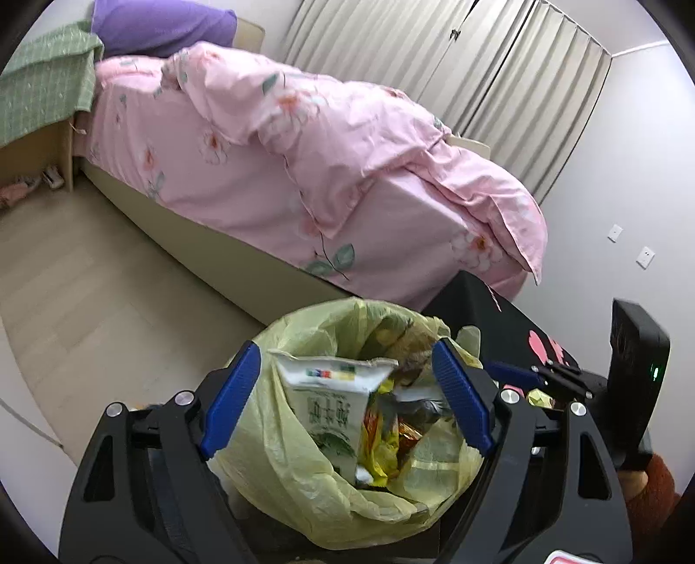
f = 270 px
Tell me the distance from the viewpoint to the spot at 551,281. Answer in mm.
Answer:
1283 mm.
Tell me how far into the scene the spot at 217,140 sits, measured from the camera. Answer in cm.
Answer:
49.3 cm.
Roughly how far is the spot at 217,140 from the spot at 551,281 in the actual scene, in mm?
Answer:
1776 mm.
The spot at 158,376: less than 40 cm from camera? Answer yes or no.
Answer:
No.
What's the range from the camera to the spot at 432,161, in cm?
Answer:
45.9 cm.
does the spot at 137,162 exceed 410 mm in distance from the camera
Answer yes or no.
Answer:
Yes.
